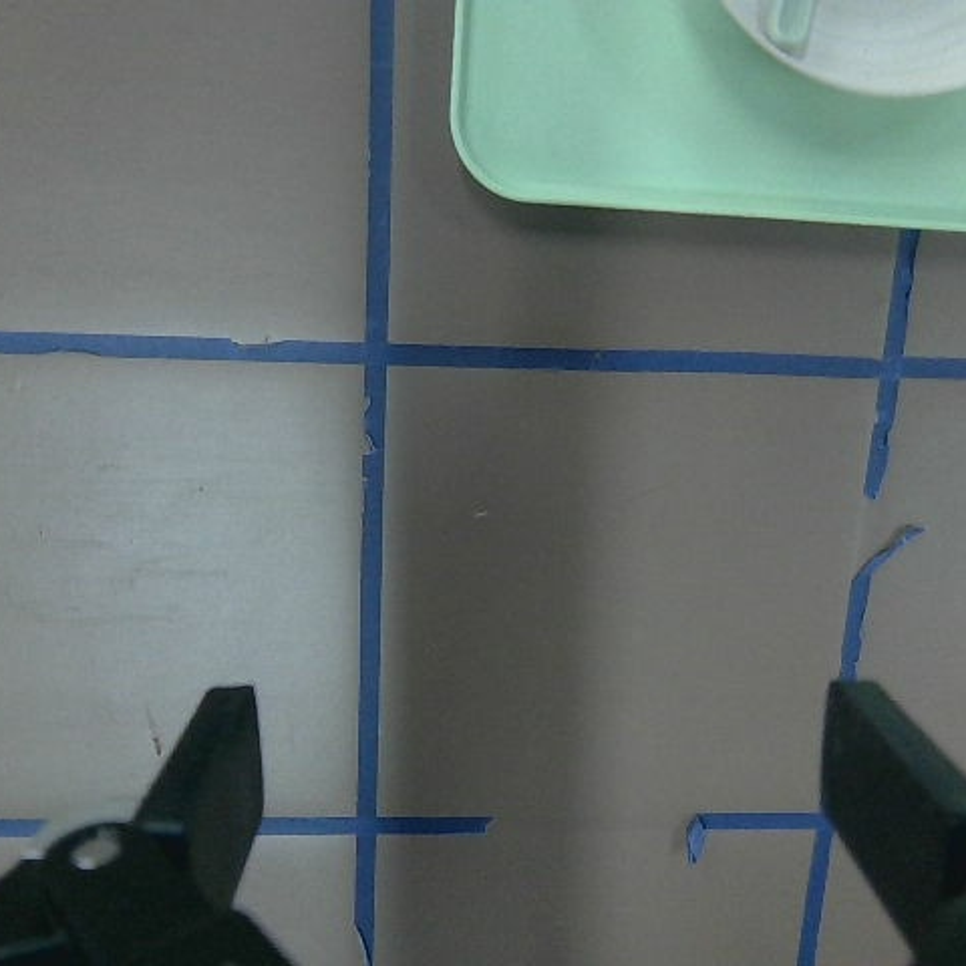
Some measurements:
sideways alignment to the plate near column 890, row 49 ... right: 0.158m
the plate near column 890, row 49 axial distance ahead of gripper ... 0.278m
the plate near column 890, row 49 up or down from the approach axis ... up
